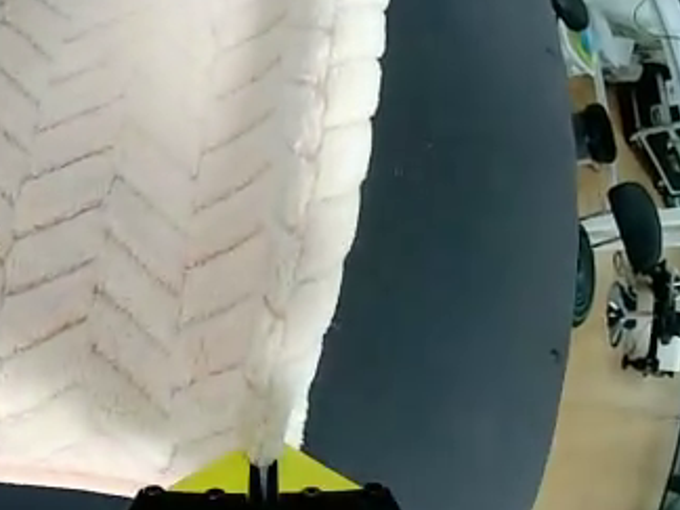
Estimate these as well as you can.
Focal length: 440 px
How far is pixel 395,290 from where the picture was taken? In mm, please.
225 millimeters.
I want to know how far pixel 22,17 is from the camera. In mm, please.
116 millimeters.
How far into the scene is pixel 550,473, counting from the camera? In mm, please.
1651 millimeters.
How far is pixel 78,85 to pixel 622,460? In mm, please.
3082 millimeters.
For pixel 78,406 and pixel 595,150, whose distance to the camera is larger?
Pixel 595,150.
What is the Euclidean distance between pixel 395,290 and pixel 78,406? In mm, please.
158 millimeters.
